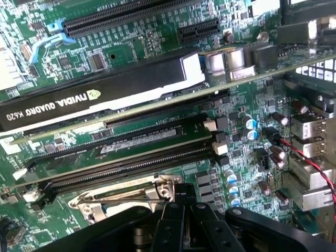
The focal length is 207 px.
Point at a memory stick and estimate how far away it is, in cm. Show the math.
Location: (132, 142)
Opposite edges: (14, 177), (208, 129)
Apparent size = sqrt((208 - 14)^2 + (177 - 129)^2) = 200 px
Physical size: about 13.9 cm
Distance from the camera = focal length * physical size / apparent size = 207 * 13.9 / 200 = 14.4 cm
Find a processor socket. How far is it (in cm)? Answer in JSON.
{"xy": [126, 191], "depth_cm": 17.7}
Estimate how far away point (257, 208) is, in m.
0.197
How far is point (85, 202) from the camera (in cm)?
17.6
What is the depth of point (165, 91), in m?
0.075
